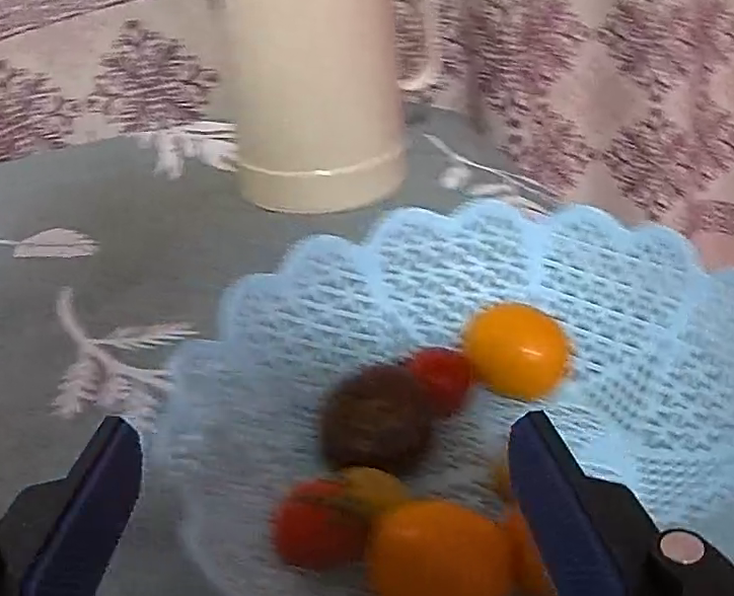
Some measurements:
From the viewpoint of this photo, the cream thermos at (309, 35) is 355 millimeters away.
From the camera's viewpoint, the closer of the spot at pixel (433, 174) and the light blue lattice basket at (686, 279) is the light blue lattice basket at (686, 279).
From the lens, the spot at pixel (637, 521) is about 83 millimeters away.
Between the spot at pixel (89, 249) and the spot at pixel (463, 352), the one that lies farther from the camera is the spot at pixel (89, 249).
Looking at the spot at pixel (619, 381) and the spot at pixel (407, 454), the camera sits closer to the spot at pixel (407, 454).
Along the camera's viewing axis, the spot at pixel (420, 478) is 218 millimeters out.
